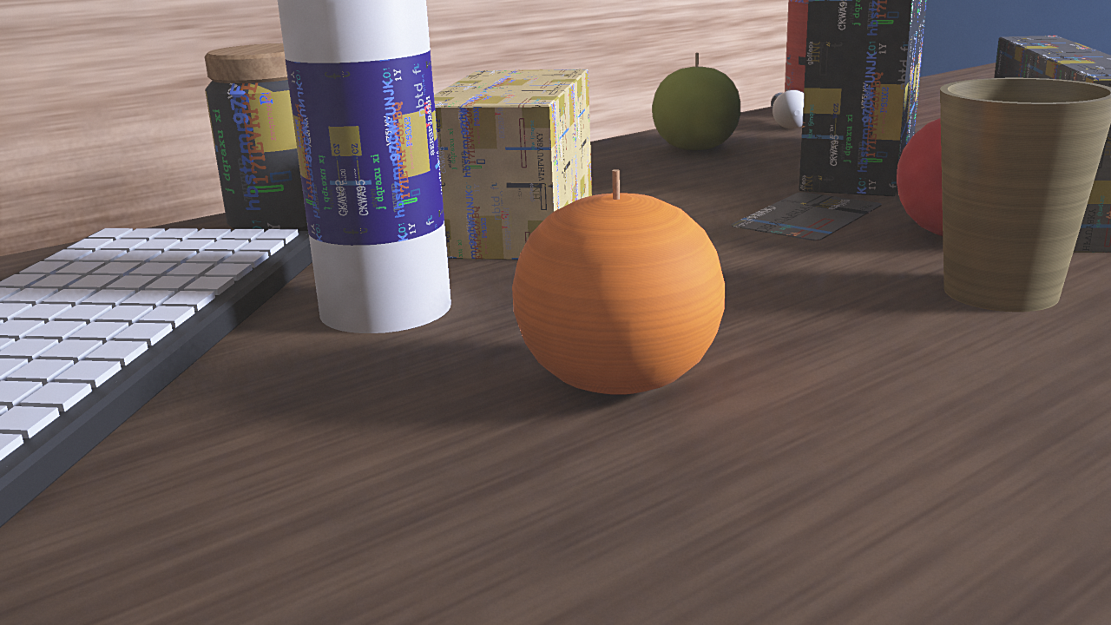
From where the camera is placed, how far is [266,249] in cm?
49.8

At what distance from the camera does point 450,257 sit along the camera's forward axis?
52.6 cm

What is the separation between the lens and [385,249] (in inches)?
16.58

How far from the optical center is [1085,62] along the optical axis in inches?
20.18

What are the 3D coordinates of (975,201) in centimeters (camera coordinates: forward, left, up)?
(41.6, -17.5, 4.6)

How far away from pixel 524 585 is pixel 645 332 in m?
0.101

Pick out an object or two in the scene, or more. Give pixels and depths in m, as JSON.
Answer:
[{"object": "bulb", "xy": [788, 108], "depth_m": 0.792}, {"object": "jar", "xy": [254, 137], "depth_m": 0.549}]

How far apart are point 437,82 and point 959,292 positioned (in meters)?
0.757

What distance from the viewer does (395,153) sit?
1.343 feet

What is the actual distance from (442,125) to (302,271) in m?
0.105

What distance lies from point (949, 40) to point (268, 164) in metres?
3.873

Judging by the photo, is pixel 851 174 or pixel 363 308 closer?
pixel 363 308

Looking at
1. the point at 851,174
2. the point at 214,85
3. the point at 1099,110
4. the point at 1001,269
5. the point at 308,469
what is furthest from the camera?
the point at 851,174

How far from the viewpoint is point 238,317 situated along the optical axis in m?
0.445

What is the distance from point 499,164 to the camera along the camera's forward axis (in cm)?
50.3

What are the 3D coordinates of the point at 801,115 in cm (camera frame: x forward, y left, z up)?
(79.3, -19.5, 15.6)

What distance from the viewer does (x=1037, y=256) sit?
41.5 centimetres

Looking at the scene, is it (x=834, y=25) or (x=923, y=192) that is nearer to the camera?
(x=923, y=192)
